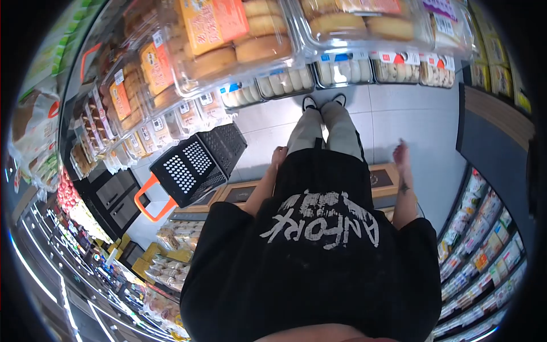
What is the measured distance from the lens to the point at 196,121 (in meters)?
0.617

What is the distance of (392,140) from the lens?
41.08 inches

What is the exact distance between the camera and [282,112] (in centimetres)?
120.6

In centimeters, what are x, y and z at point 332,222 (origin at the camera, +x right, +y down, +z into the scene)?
(9.7, 7.2, 26.8)

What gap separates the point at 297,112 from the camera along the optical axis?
1.185 meters

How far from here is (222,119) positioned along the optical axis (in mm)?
621

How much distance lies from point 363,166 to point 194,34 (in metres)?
0.542

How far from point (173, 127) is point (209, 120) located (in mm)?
166

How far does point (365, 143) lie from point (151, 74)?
130.9 cm

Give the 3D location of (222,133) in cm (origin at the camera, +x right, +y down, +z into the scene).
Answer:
(-33.9, -30.3, 111.1)

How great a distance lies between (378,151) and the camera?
1.158 m

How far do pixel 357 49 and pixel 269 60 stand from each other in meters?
0.308

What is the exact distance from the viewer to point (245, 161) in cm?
144.7

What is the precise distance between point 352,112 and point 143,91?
116.2 centimetres

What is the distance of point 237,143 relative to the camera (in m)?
1.262

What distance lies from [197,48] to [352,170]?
0.477 m

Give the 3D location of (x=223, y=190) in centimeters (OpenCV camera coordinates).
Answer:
(-42.3, 10.1, 145.8)

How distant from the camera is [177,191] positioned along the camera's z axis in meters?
1.085
